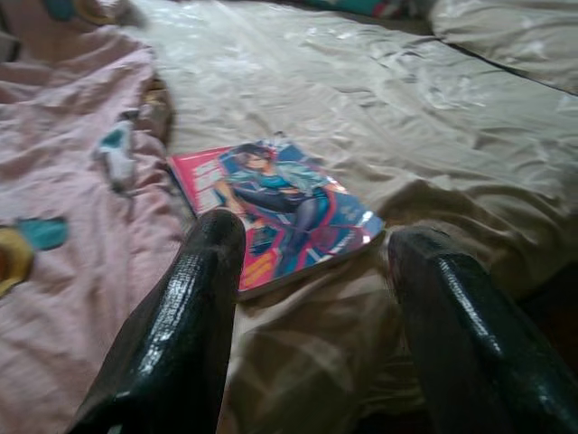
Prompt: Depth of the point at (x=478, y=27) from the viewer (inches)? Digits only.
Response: 36.0

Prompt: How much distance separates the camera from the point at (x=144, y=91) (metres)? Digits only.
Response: 0.468

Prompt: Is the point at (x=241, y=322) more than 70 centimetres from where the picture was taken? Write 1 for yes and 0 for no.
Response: 0

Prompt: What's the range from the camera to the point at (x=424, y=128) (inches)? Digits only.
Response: 23.4

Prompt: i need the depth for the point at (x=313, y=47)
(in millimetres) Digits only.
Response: 839

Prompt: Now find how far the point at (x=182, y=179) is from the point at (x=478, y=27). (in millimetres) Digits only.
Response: 905

